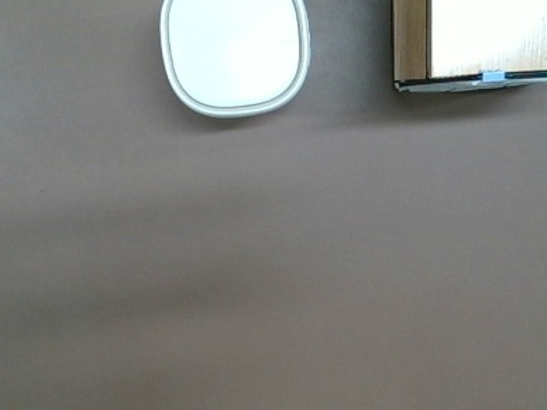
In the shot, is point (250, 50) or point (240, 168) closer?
point (250, 50)

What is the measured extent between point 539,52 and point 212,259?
0.416 meters

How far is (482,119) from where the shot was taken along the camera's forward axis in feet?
2.089

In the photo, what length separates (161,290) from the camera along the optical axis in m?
0.678

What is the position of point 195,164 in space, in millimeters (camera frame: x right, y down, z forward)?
(-93, -48, 649)

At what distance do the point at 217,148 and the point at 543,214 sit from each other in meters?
0.403

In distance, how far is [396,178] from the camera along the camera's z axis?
0.651 meters

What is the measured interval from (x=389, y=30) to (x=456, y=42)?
0.171 m

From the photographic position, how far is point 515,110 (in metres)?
0.635

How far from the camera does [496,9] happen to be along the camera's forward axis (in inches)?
17.94

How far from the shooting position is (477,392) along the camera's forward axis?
2.300ft

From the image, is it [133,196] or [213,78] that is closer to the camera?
[213,78]

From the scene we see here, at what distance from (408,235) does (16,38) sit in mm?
511

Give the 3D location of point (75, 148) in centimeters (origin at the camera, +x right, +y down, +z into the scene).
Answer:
(-23.4, -6.6, 64.7)

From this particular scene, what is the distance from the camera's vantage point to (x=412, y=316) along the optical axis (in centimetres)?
68.2

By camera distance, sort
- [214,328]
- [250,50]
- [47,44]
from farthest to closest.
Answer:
[214,328] > [47,44] > [250,50]

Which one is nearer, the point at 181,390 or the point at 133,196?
the point at 133,196

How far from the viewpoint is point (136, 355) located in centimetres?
69.5

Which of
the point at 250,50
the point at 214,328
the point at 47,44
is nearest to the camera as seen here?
the point at 250,50

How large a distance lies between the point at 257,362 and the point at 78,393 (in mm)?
241

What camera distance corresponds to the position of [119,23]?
24.45 inches

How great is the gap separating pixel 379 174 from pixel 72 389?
0.484 metres

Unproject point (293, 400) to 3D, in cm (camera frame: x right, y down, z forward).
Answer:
(2.7, 25.9, 70.5)
